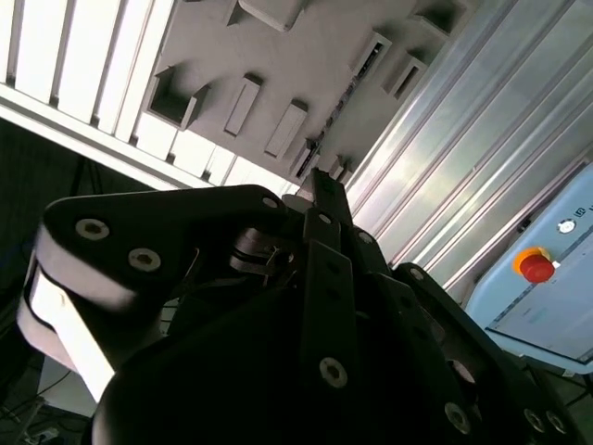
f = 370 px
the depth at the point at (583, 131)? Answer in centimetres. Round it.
That's 35 centimetres.
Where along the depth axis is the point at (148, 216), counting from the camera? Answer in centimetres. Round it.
9 centimetres from the camera.
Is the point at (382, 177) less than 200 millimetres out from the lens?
no
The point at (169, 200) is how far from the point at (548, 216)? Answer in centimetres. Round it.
Around 39 centimetres.
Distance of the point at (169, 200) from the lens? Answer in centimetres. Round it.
About 10 centimetres from the camera.
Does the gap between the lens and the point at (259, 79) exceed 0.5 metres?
no
